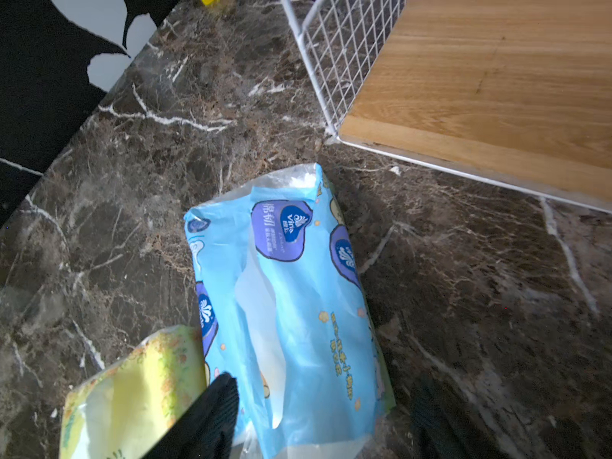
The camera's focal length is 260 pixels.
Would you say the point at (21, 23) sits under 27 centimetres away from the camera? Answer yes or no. No
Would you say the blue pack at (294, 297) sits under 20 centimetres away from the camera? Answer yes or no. Yes
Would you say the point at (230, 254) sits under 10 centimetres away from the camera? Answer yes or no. No
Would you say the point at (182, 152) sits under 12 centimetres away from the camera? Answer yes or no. No
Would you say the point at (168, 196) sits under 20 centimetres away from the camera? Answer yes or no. No
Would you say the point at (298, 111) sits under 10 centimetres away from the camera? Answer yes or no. No
